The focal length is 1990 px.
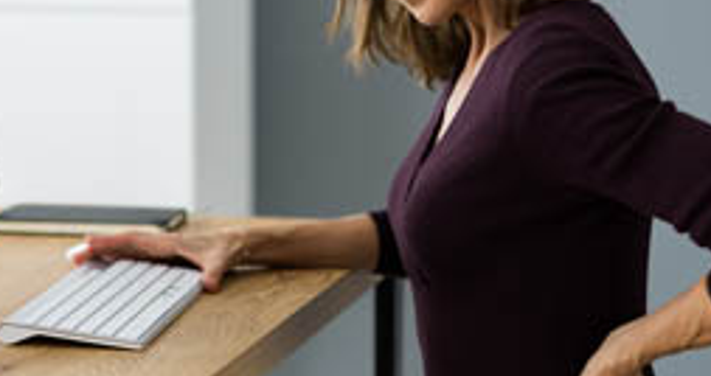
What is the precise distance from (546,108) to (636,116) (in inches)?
3.5

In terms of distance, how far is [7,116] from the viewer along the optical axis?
366 cm

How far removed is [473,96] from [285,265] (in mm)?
530

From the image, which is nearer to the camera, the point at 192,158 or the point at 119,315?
the point at 119,315

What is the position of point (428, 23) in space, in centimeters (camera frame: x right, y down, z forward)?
(7, -17, 201)

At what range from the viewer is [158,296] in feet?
6.81

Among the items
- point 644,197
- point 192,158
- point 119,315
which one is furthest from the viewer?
point 192,158

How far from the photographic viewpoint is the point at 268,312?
81.3 inches

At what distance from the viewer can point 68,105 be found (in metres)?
3.63

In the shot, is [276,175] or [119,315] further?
[276,175]

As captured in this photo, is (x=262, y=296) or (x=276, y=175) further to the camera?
(x=276, y=175)

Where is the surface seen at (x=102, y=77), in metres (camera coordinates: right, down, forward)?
(-0.46, -0.20, 3.62)

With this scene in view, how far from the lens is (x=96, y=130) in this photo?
363 centimetres

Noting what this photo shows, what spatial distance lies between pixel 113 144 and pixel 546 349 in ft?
6.32

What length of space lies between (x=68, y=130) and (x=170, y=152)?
0.20 metres

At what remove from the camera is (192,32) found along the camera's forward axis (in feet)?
11.7

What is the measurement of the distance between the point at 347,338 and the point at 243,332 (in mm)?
2146

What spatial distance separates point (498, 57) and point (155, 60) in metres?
1.84

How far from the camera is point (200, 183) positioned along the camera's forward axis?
364 centimetres

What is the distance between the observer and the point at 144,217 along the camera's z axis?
8.38 ft

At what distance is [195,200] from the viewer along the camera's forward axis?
3621 millimetres

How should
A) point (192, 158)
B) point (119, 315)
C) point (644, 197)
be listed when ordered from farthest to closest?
1. point (192, 158)
2. point (119, 315)
3. point (644, 197)

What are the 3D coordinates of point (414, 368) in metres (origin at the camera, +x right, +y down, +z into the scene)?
(0.12, 0.37, 4.08)
